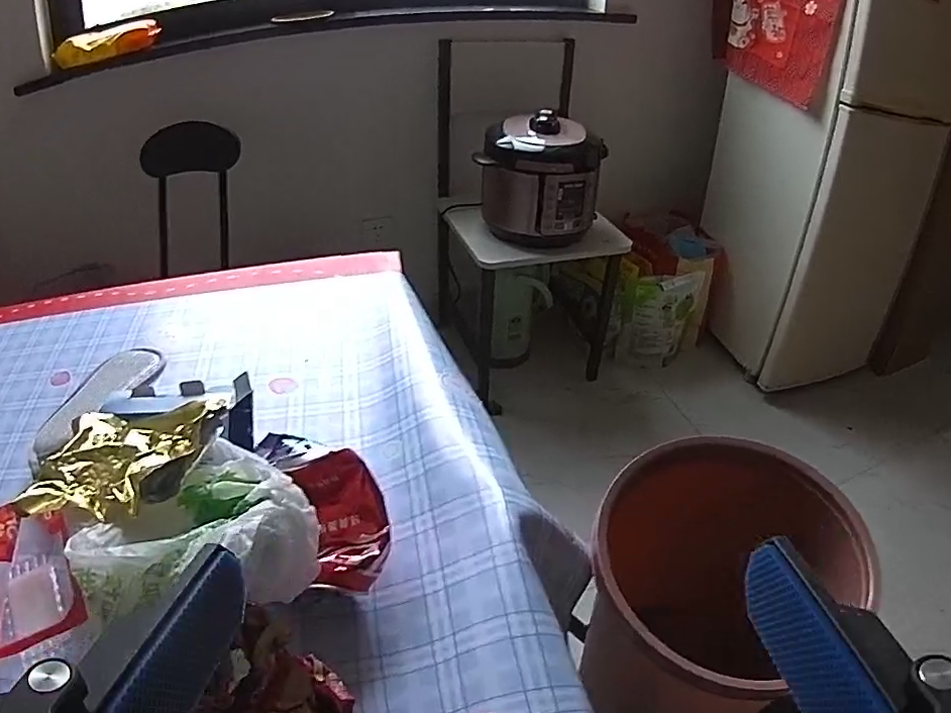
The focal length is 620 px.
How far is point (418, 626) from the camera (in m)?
0.37
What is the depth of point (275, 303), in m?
0.68
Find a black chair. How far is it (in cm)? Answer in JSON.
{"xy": [191, 149], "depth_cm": 116.2}
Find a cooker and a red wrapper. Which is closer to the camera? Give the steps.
Cooker: at (543, 181), depth ~ 128.9 cm
Red wrapper: at (349, 514), depth ~ 39.3 cm
Depths: 39.3 < 128.9
Closer: red wrapper
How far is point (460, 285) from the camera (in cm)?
172.5
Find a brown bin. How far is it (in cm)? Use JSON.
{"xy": [708, 585], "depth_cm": 62.9}
